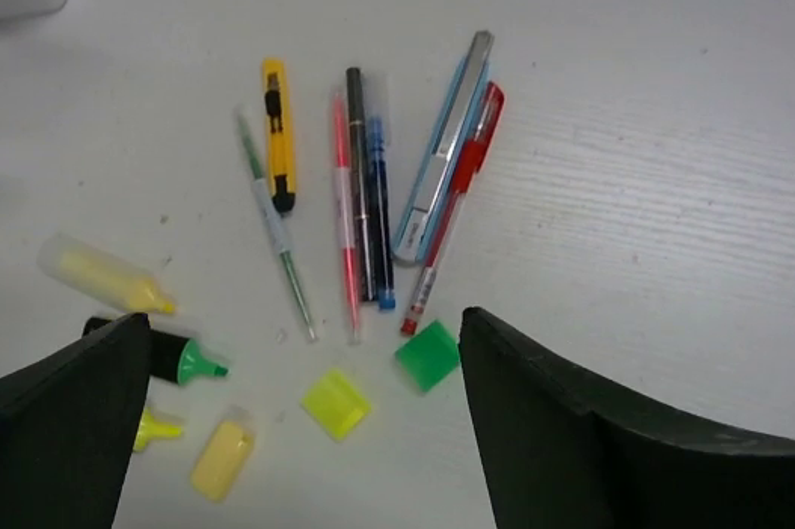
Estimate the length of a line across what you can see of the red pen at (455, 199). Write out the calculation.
Physical size ~ 14.6 cm
Endpoints: (404, 333), (498, 88)
Size in pixels = sqrt((498 - 404)**2 + (333 - 88)**2) = 262 px
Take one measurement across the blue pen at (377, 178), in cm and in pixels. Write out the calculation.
Physical size ~ 14.0 cm
Endpoints: (374, 77), (383, 310)
Size in pixels = sqrt((383 - 374)**2 + (310 - 77)**2) = 233 px
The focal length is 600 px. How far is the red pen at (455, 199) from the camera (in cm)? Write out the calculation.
Distance from the camera = focal length * physical size / size in pixels = 600 * 14.6 / 262 = 33.4 cm
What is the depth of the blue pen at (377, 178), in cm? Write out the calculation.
Distance from the camera = focal length * physical size / size in pixels = 600 * 14.0 / 233 = 36.1 cm
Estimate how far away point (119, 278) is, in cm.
37.8
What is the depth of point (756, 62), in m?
0.311
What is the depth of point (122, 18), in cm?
41.6
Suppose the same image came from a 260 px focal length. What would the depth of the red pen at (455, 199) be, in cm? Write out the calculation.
Distance from the camera = focal length * physical size / size in pixels = 260 * 14.6 / 262 = 14.5 cm
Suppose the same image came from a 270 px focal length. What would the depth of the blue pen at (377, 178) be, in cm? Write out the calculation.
Distance from the camera = focal length * physical size / size in pixels = 270 * 14.0 / 233 = 16.2 cm
